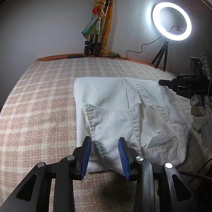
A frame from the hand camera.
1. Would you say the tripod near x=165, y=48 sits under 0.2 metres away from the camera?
nope
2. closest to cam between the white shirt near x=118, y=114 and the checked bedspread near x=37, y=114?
the white shirt
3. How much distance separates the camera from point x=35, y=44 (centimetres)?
34.2 centimetres
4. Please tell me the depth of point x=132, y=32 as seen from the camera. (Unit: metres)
0.423 metres
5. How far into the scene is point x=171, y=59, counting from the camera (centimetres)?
59.2 centimetres
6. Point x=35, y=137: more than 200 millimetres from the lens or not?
nope
